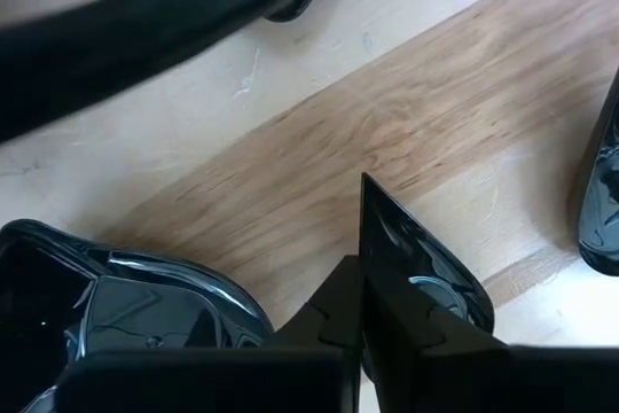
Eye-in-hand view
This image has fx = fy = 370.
### Sweeping your eyes across from the right edge, would the pointed plate at x=424, y=275 be seen before or after the midpoint?
before

### Would you need to subtract from the pointed plate at x=424, y=275's x-coordinate to reach the centre's x?
yes

